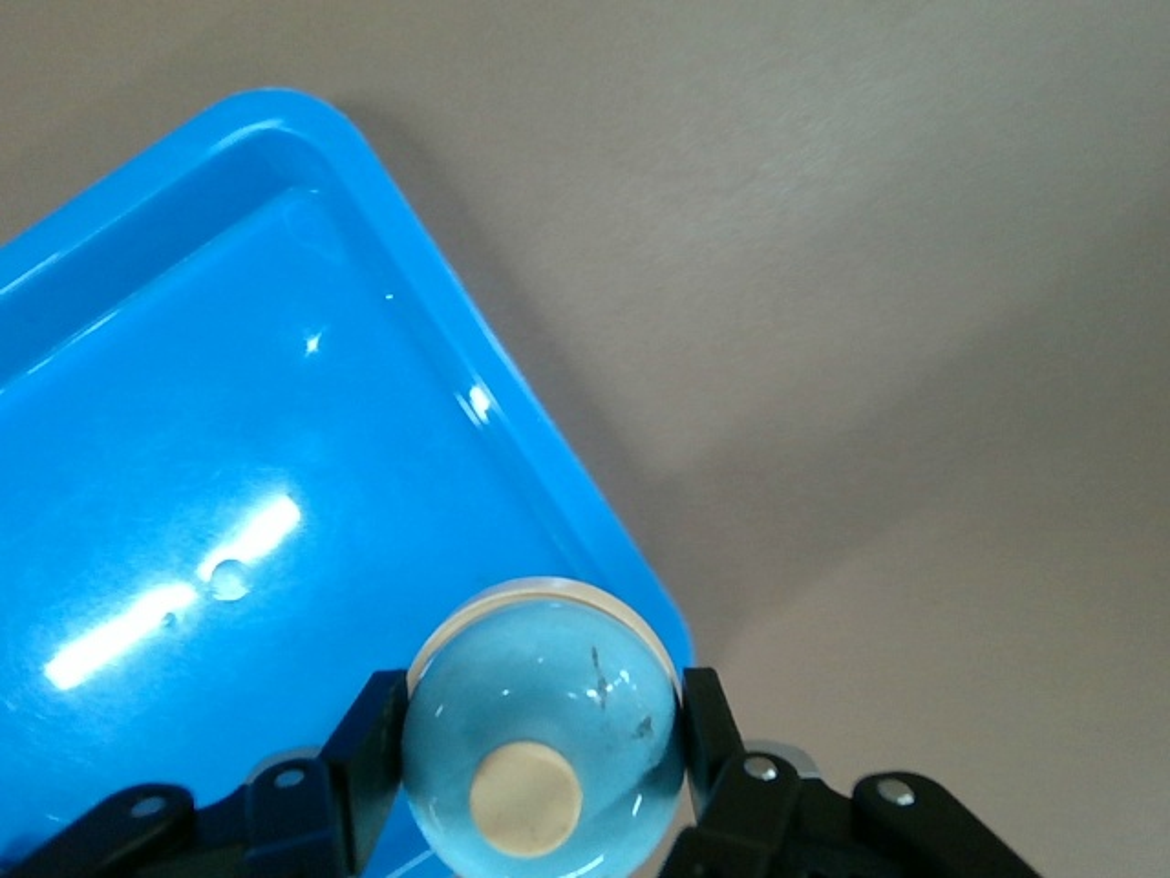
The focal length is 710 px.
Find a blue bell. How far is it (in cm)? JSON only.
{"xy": [540, 730], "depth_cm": 13.3}
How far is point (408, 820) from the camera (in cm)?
26.7
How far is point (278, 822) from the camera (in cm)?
10.1
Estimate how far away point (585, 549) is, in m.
0.25
